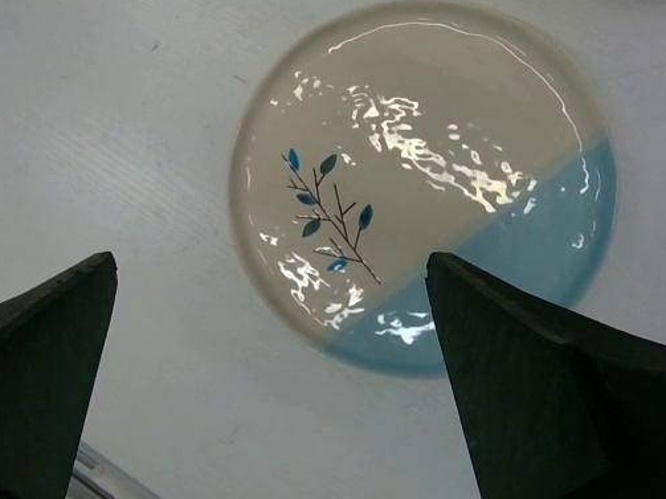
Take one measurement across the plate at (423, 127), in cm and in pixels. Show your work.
Actual size: about 21.7 cm
Opposite edges: (247, 268), (587, 93)
Size in the image = sqrt((587 - 247)^2 + (268 - 93)^2) = 382 px
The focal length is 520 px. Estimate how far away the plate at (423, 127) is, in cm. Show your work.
Distance = focal length * actual size / size in the image = 520 * 21.7 / 382 = 29.5 cm
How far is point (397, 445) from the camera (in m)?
0.31
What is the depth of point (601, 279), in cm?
27.9
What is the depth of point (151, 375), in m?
0.34
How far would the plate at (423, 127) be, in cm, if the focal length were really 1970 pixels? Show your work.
Distance = focal length * actual size / size in the image = 1970 * 21.7 / 382 = 111.9 cm
